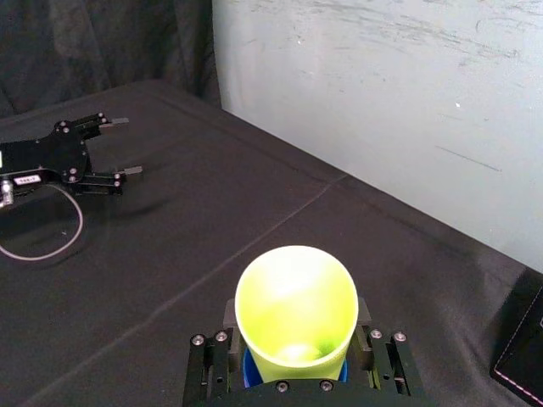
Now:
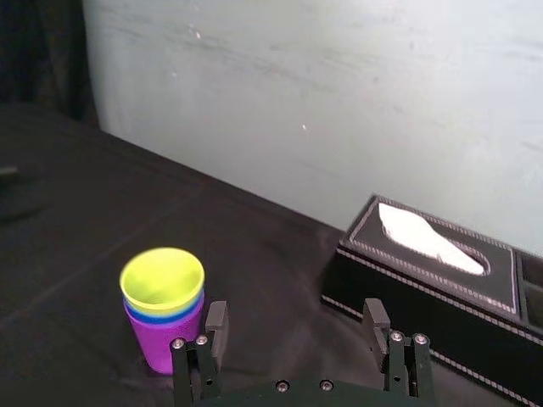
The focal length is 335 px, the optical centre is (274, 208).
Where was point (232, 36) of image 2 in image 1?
out of view
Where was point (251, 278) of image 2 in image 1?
[391, 320]
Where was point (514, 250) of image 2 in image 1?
out of view
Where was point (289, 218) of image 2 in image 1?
[440, 235]
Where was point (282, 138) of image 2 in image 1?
[425, 118]
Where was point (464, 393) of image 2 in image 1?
out of view
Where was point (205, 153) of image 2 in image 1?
[327, 130]
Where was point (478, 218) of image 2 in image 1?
out of view
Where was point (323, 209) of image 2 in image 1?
[469, 208]
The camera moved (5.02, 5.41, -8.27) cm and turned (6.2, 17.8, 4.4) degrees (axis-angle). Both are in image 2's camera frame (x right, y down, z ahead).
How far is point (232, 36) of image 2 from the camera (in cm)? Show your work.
Same point in image 1: out of view, so can't triangulate
Depth by eye ≈ 76.8 cm
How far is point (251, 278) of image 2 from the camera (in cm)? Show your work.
Same point in image 1: (391, 320)
Lens distortion: small
Without the rotation = (391, 320) rotated by (-6.2, -17.8, -4.4) degrees = (294, 348)
Disparity in y = 348 − 278 = 70 px
Pixels from centre = 348 − 208 = 140 px
Depth = (focal length × move down − pixels from centre × move ahead) ÷ disparity = (335 × 5.41 − 140 × (-8.27)) ÷ 70 = (1812.35 − (-1157.8)) ÷ 70 = 2970.15 ÷ 70 = 42.4 cm
